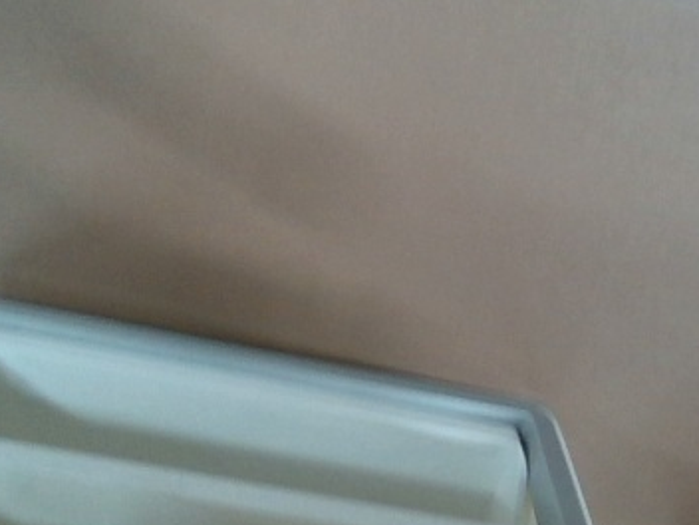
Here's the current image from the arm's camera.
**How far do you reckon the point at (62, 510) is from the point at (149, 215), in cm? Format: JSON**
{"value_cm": 12.3}

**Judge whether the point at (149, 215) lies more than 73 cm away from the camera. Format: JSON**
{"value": false}

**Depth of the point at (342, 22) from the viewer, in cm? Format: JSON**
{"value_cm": 29.3}

